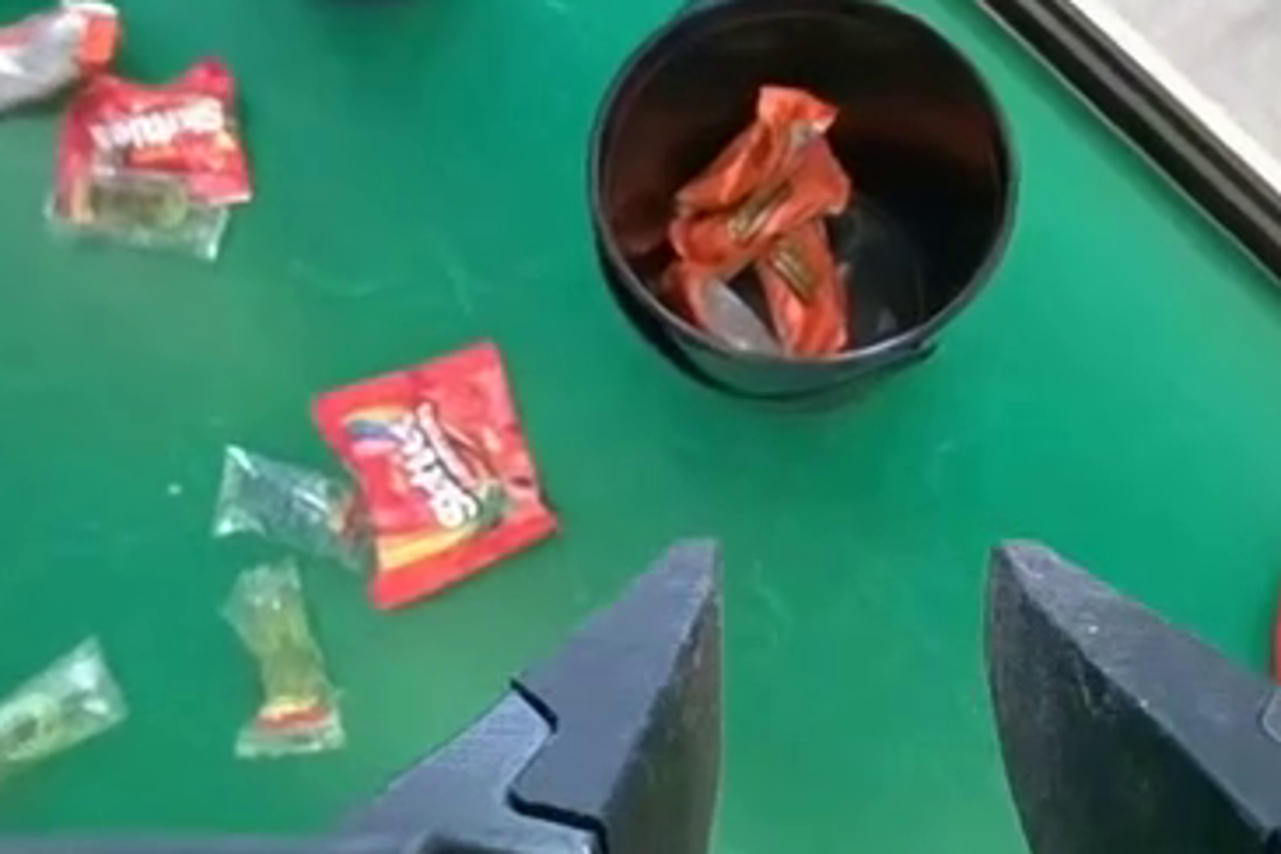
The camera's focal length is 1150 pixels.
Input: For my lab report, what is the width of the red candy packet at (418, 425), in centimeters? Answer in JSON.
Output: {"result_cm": 6.6}
